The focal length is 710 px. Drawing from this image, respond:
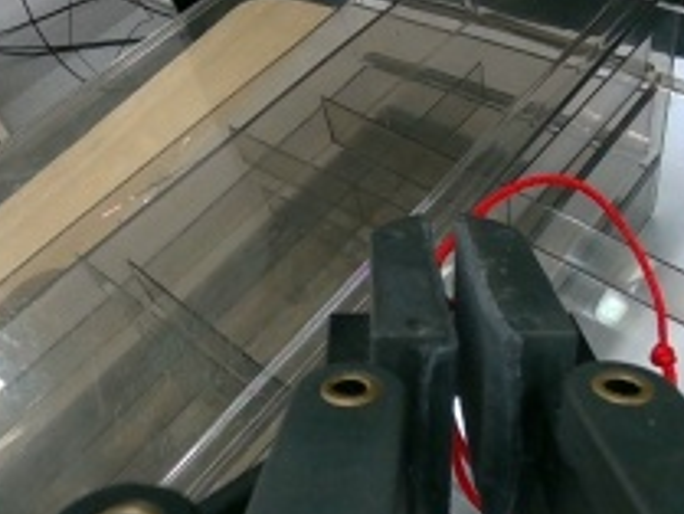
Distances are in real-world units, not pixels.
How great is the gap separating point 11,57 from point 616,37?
1865mm

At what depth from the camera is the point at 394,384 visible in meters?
0.072

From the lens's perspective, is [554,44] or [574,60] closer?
[574,60]

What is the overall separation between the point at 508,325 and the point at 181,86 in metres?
0.189

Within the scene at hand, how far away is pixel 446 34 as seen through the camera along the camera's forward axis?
25.2 cm

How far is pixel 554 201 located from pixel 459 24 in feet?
0.288

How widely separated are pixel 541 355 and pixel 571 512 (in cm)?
1.6

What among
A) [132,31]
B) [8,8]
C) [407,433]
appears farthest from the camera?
[8,8]

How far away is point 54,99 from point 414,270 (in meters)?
1.683

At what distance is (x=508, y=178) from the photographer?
0.563ft

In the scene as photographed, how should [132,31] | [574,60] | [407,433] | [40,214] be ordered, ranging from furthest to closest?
[132,31]
[40,214]
[574,60]
[407,433]

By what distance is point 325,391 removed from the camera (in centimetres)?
7.2

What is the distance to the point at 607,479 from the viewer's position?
0.060 meters

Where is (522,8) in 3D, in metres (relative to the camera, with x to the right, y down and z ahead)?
(0.058, -0.080, 0.223)

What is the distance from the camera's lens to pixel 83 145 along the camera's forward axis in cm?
22.2

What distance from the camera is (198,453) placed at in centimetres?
12.8

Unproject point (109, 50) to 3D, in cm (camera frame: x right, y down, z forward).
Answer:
(-54.3, -48.5, 168.0)

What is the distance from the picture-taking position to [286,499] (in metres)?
0.059

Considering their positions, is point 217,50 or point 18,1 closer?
point 217,50

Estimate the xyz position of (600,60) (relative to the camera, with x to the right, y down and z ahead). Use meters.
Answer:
(0.069, -0.052, 0.183)

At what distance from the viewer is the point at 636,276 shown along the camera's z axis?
0.255 meters

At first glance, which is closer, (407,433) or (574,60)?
(407,433)
